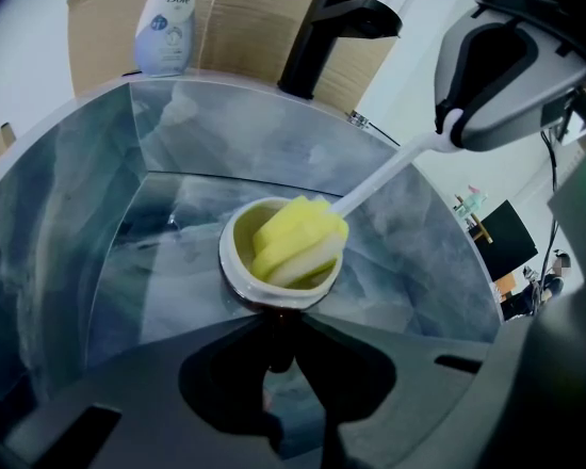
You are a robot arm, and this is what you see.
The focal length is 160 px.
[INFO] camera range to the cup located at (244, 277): 9.0 cm
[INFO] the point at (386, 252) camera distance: 27.2 cm
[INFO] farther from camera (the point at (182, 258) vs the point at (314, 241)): the point at (182, 258)
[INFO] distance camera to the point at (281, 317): 9.8 cm
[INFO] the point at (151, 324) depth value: 9.8 cm
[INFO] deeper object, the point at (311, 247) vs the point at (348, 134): the point at (348, 134)
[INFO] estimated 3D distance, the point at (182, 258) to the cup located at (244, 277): 9.9 cm
